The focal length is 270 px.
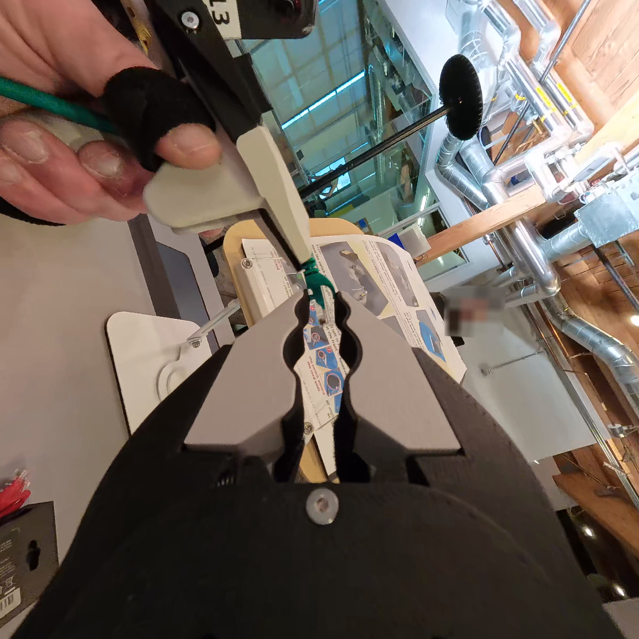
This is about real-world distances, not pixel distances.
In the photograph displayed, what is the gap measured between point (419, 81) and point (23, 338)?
475.8 centimetres

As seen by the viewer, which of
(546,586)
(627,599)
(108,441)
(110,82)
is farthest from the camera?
(627,599)

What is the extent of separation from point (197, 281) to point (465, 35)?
135.74 inches

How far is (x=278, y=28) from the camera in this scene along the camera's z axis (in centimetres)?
16.1

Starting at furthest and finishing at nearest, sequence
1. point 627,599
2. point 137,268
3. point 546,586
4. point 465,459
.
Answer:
point 627,599 > point 137,268 > point 465,459 > point 546,586

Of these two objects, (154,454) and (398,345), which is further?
(398,345)

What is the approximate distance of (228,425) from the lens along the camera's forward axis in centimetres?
6.8

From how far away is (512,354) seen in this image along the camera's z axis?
3.980m

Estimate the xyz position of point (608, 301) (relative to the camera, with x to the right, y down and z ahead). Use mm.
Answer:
(3385, -198, 3145)

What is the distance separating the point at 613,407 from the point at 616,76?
3.230 m

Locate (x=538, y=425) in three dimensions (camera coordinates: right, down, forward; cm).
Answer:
(311.3, 151.6, 381.2)

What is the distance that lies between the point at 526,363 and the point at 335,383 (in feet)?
15.488

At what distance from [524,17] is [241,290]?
3.774m

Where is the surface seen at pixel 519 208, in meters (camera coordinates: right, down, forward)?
(1.745, -0.964, 2.355)

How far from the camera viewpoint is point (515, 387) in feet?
12.891

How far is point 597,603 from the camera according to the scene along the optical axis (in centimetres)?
4.3

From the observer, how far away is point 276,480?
0.887 ft

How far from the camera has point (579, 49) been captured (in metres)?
2.312

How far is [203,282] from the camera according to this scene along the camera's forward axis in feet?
1.796

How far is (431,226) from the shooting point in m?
4.030

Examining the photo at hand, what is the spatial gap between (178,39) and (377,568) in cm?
16.3

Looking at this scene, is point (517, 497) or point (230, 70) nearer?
point (517, 497)
